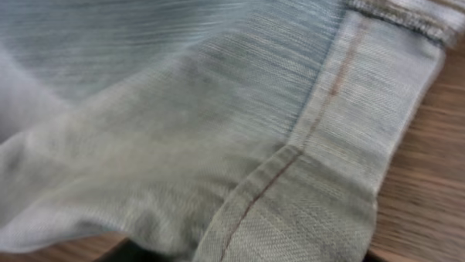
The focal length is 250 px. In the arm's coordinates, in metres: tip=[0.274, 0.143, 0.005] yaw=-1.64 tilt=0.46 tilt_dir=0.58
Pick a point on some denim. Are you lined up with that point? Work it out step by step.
Denim: pixel (208, 102)
Spot straight below the gripper: (244, 214)
Error right in the image ≈ -0.021 m
Error up in the image ≈ 0.043 m
Image right, in the arm's axes = (cos(yaw), sin(yaw)) = (cos(-1.64), sin(-1.64)) = (-0.069, -0.998)
Image up, in the arm's axes = (-sin(yaw), cos(yaw)) = (0.998, -0.069)
Move = error right × image right + error up × image up = -0.021 × (-0.069, -0.998) + 0.043 × (0.998, -0.069) = (0.044, 0.018) m
Target = tip + move = (0.274, 0.143) + (0.044, 0.018) = (0.318, 0.161) m
Distance to move = √(0.044² + 0.018²) = 0.048 m
Lined up (within 0.02 m)? 0.048 ≥ 0.02, so no
